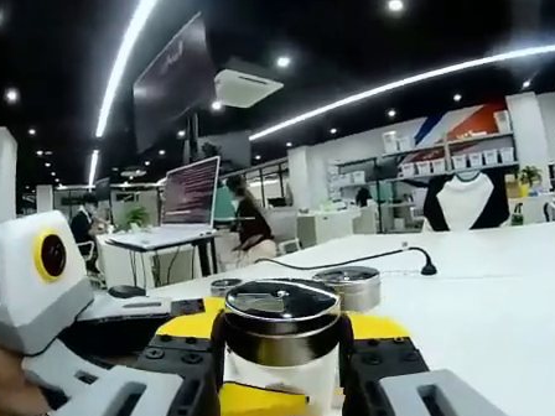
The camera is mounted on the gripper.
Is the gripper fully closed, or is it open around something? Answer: Open around something
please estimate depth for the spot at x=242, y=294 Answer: ~0.12 metres
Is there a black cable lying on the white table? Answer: Yes, a black cable lies across the table.
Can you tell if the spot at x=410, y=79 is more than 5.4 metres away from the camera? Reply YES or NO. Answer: NO
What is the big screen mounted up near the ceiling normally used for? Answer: Displaying images or information
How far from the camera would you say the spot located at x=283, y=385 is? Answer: ~0.09 metres
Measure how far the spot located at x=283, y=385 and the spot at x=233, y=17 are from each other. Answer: ~2.85 metres
